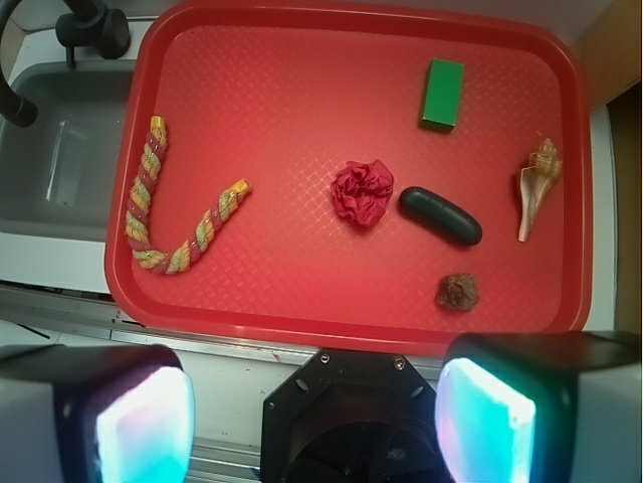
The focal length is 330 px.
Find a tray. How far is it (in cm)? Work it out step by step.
Pixel: (273, 93)
Opposite edges: (120, 158), (591, 196)
Size in pixels = √((591 − 120)² + (196 − 158)²) = 473 px
Physical size ≈ 44.7 cm
Depth = focal length × physical size ÷ size in pixels = 330 × 44.7 ÷ 473 = 31.2 cm
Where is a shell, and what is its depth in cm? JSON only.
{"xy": [537, 178], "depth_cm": 28.6}
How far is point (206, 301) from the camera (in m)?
0.309
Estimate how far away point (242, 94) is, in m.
0.327
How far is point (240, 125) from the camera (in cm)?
32.4
